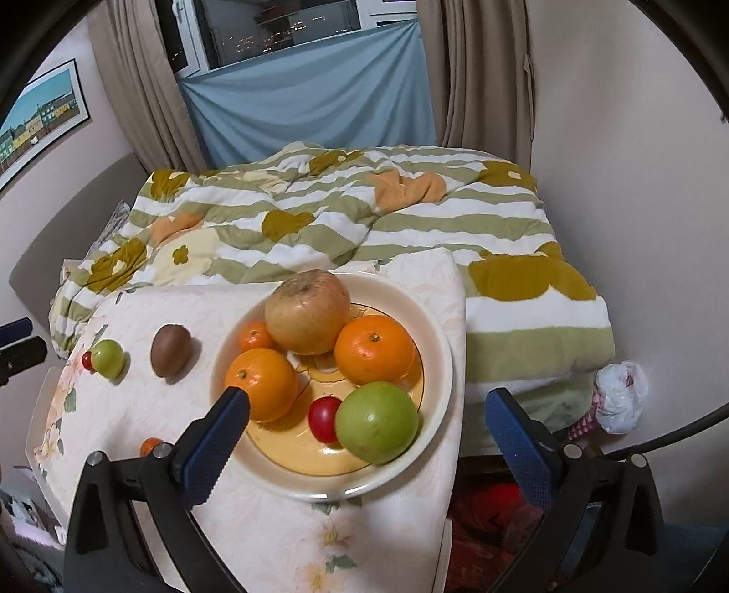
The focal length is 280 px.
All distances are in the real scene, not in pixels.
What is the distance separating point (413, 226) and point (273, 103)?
113.2cm

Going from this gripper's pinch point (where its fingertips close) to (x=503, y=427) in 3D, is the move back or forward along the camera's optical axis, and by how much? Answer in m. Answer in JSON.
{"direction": "back", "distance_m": 0.042}

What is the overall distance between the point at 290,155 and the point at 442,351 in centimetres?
115.5

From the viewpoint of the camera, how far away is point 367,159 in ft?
2.990

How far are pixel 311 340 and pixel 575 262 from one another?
0.872 meters

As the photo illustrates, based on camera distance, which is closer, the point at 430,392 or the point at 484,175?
the point at 430,392

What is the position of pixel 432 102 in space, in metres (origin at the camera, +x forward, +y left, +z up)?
(0.971, -0.302, 0.932)

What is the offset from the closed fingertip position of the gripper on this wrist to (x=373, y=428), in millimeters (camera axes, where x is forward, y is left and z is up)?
(19, -4, -29)

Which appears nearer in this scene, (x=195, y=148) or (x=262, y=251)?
(x=262, y=251)

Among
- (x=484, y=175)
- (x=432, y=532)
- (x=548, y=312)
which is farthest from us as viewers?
(x=484, y=175)

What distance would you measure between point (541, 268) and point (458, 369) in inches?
11.53

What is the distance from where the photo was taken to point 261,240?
0.699 metres

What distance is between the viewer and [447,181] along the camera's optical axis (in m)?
0.735

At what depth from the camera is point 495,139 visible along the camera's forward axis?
100.3 centimetres

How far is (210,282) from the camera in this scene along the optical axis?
623 mm

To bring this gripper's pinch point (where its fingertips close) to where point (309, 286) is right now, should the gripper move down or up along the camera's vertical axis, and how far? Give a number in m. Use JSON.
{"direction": "up", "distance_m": 0.056}

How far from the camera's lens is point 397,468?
0.149 m

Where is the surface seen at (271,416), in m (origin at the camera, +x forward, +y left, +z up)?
(0.185, 0.068, -0.076)

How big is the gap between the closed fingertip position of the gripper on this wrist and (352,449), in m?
0.053

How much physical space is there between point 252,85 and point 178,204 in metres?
0.796

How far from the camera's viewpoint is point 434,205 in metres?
0.708

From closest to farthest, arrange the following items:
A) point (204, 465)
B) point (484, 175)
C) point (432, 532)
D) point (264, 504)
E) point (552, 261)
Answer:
point (204, 465) → point (432, 532) → point (264, 504) → point (552, 261) → point (484, 175)

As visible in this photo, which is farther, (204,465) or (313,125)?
(313,125)

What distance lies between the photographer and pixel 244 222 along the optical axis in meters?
0.744

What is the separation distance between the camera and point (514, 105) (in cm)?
81.9

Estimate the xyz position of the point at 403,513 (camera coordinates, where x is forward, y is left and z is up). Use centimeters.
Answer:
(15.1, -2.6, -13.6)

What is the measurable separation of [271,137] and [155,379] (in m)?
1.455
